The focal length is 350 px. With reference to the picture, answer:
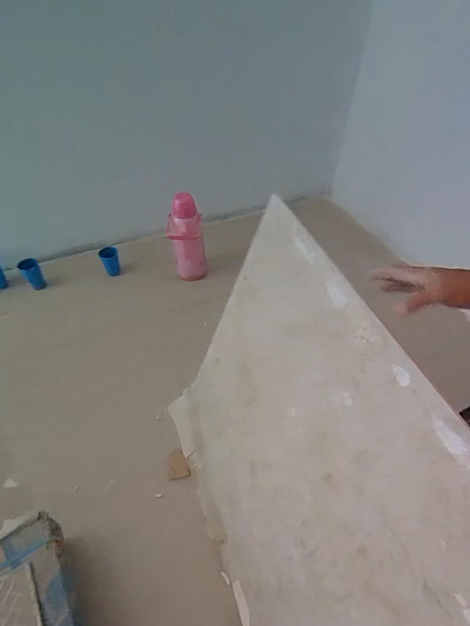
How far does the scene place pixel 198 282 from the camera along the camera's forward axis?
1644mm

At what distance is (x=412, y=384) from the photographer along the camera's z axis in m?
0.436

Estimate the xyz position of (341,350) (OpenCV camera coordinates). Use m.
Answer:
(0.164, 0.058, 0.544)

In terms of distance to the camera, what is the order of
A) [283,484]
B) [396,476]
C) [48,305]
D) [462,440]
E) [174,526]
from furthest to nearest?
[48,305]
[174,526]
[283,484]
[396,476]
[462,440]

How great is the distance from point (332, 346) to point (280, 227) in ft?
0.850

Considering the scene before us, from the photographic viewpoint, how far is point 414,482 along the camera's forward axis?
43.8 centimetres

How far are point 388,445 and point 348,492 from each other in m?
0.121

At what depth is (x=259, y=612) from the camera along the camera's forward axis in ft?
2.597

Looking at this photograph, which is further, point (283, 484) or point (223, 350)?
point (223, 350)

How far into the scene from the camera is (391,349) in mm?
459

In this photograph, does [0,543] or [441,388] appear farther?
[0,543]

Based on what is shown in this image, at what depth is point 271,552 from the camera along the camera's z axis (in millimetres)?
742

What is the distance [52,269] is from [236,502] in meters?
1.401

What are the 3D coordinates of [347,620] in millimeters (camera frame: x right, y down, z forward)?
(174, 478, 547)

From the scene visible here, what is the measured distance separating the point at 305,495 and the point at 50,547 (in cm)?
61.5

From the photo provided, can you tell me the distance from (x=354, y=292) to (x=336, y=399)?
0.557 ft

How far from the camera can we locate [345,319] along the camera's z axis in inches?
21.09

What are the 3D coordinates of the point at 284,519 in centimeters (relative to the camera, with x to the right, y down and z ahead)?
(9.7, 40.4, 68.8)

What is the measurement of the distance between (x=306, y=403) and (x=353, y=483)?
5.65 inches

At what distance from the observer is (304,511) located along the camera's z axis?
2.062 feet

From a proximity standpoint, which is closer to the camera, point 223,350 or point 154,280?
point 223,350

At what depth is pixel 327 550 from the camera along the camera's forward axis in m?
0.581

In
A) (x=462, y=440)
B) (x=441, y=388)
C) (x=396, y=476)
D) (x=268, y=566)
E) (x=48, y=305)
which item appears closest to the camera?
(x=462, y=440)
